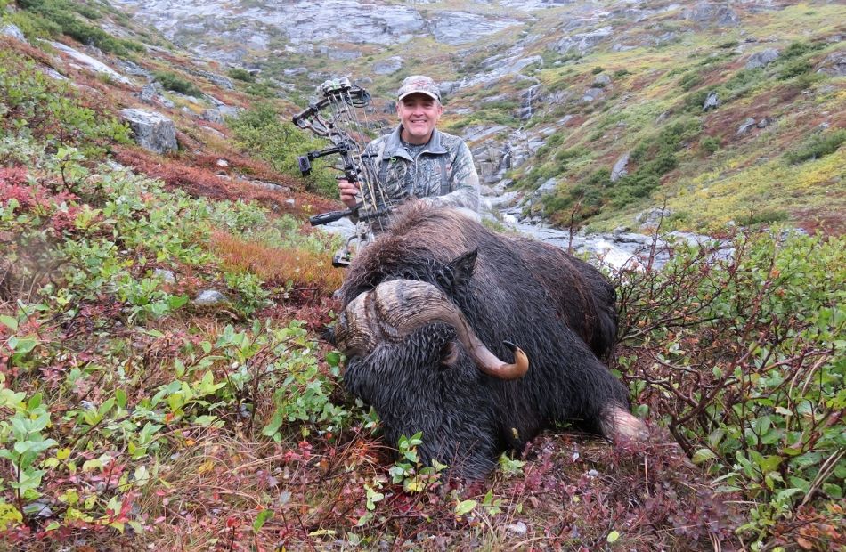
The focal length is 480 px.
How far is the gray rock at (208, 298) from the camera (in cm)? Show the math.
Opposite edges: (194, 299), (227, 299)
True size ~ 29.4 cm
Size in the image = 227 - 194 = 33 px
Distance = focal length * true size / size in the image = 480 * 29.4 / 33 = 427.6 cm
